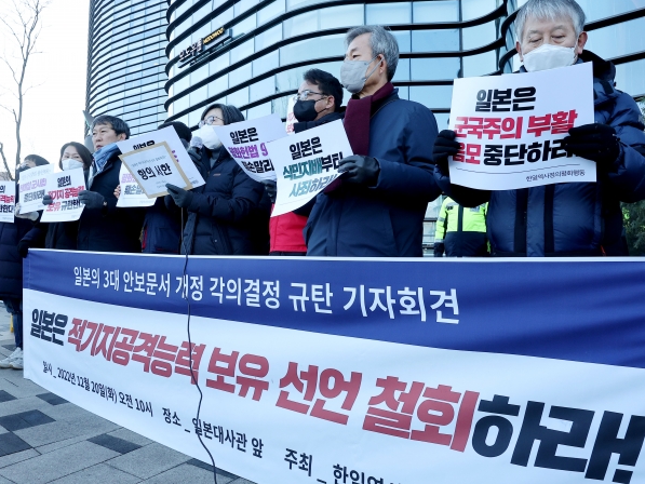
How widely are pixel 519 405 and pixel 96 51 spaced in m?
79.2

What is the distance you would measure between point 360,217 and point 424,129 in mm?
507

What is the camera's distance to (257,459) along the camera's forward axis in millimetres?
2110

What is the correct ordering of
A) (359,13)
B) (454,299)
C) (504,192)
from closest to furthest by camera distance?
1. (454,299)
2. (504,192)
3. (359,13)

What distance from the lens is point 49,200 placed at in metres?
4.08

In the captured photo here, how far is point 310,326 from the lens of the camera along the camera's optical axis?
201 cm

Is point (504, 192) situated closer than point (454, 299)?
No

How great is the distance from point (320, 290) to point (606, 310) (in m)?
0.97

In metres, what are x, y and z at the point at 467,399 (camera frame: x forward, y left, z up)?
(1.59, -0.44, -0.48)

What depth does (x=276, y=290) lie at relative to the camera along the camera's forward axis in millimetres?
2145

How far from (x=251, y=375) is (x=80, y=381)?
1542mm

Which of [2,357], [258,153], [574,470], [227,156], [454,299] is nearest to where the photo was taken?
[574,470]

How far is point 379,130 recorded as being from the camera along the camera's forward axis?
2412mm

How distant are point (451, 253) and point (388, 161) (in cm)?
366

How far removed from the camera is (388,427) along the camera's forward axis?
1.73m

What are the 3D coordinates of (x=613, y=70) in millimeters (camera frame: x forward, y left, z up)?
(1912, -1060, 625)

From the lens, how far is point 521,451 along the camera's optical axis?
4.81ft

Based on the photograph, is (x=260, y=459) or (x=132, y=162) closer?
(x=260, y=459)

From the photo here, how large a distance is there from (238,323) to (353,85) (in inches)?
48.9

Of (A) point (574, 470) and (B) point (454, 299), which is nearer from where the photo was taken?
(A) point (574, 470)

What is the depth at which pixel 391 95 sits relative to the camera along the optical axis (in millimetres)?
2511

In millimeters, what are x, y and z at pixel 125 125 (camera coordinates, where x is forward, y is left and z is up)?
(4289, 1617, 955)

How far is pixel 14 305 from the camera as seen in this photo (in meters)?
4.59
